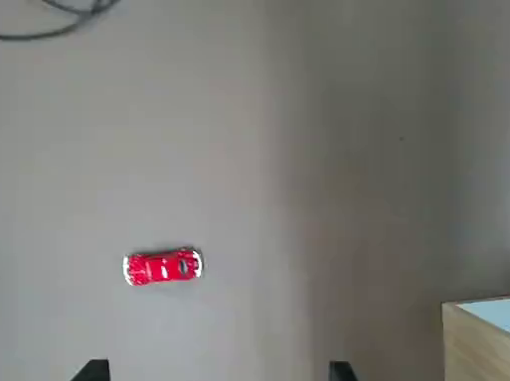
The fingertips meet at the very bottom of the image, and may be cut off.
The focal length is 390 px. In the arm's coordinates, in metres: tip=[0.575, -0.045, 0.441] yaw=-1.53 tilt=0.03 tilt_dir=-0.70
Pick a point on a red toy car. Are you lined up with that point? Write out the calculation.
Red toy car: pixel (179, 265)
Going straight down, the gripper lands at: (236, 246)
Error right in the image ≈ -0.083 m
Error up in the image ≈ -0.026 m
Image right, in the arm's axes = (cos(yaw), sin(yaw)) = (cos(-1.53), sin(-1.53)) = (0.041, -0.999)
Image up, in the arm's axes = (-sin(yaw), cos(yaw)) = (0.999, 0.041)
Move = error right × image right + error up × image up = -0.083 × (0.041, -0.999) + (-0.026) × (0.999, 0.041) = (-0.029, 0.082) m
Goal = tip + move = (0.575, -0.045) + (-0.029, 0.082) = (0.546, 0.037) m
Distance to move = √((-0.029)² + 0.082²) = 0.087 m
Lined up (within 0.02 m)? 0.087 ≥ 0.02, so no
